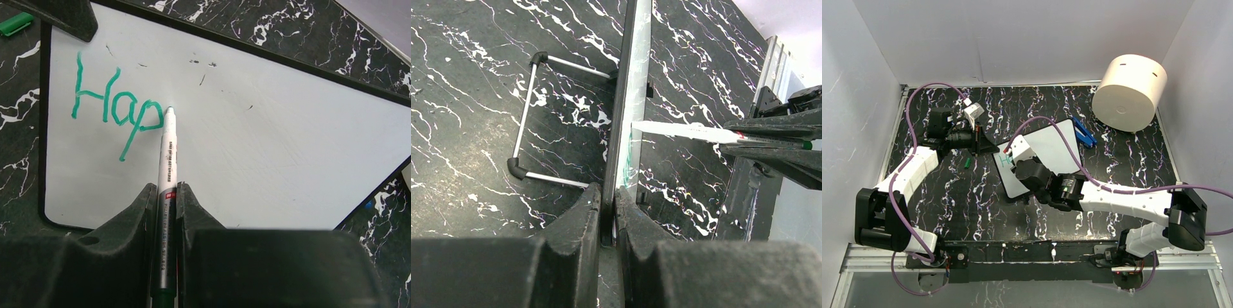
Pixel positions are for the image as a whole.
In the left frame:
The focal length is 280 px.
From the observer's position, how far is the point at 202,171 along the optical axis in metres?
0.240

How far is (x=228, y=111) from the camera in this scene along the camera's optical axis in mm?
208

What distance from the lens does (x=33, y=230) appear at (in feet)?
0.872

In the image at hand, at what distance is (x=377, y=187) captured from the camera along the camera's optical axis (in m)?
0.268

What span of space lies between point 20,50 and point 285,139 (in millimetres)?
303

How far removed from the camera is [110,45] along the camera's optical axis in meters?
0.164

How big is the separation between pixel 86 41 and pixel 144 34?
0.112ft

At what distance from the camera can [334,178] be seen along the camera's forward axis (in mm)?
256

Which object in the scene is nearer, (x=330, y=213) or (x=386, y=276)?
(x=330, y=213)

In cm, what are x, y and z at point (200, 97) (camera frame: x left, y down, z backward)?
(0.4, -4.0, -19.7)

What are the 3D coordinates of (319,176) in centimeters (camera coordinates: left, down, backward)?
(-10.0, 2.0, -25.3)

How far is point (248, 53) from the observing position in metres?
0.181

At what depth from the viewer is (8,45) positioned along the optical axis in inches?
11.64

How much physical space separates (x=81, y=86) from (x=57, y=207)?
12.5cm

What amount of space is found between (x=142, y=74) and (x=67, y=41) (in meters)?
0.048

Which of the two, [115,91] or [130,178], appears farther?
[130,178]

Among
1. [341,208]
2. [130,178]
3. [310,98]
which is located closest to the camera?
[310,98]
